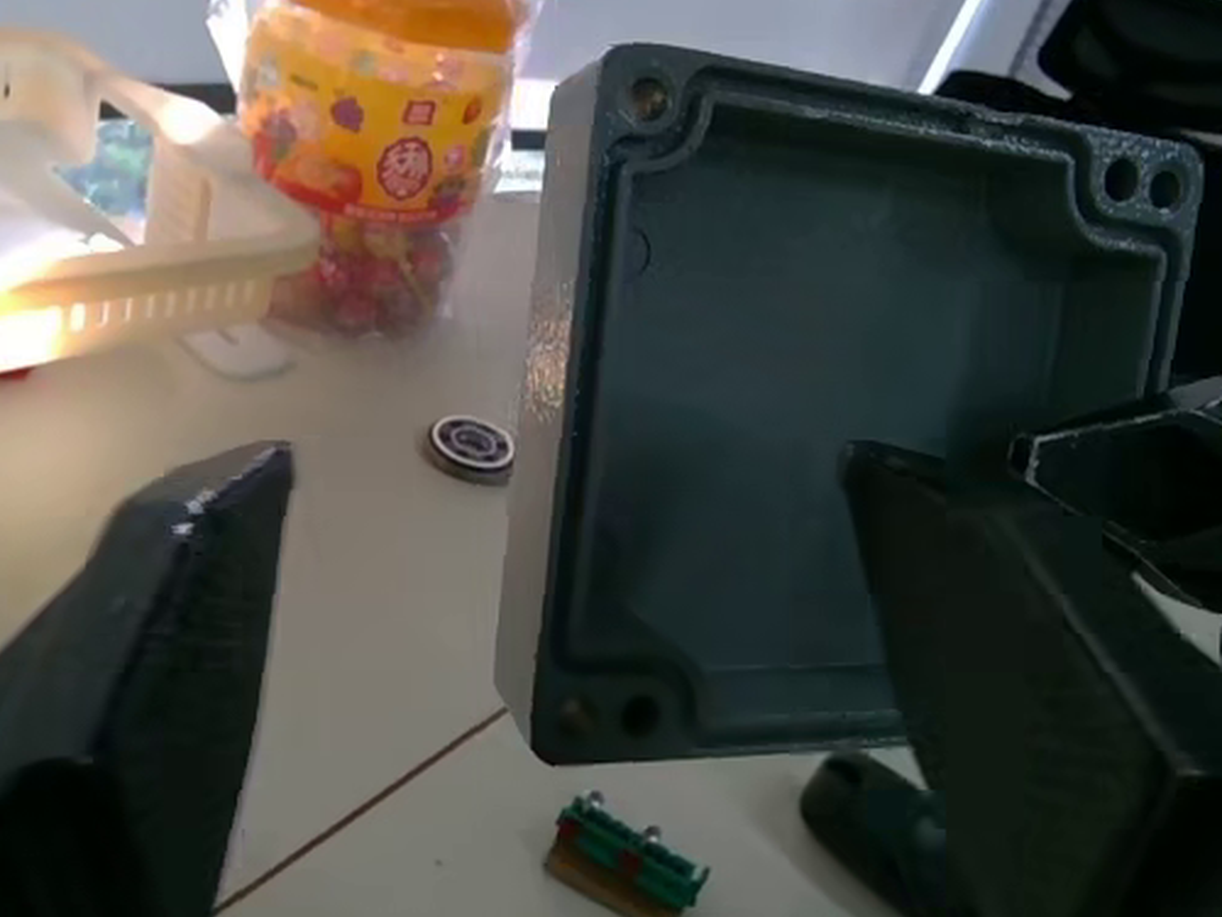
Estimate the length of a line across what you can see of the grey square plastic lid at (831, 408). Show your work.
Physical size ≈ 7.5 cm
Edges: (773, 750), (886, 92)
Apparent size = √((886 − 773)² + (750 − 92)²) = 668 px
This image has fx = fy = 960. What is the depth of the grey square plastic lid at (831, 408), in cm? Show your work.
Distance = focal length × physical size ÷ apparent size = 960 × 7.5 ÷ 668 = 10.8 cm
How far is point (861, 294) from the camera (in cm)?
11.4
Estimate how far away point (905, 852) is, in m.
0.322
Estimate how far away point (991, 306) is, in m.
0.121
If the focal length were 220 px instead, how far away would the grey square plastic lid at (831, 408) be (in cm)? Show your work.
Distance = focal length × physical size ÷ apparent size = 220 × 7.5 ÷ 668 = 2.5 cm
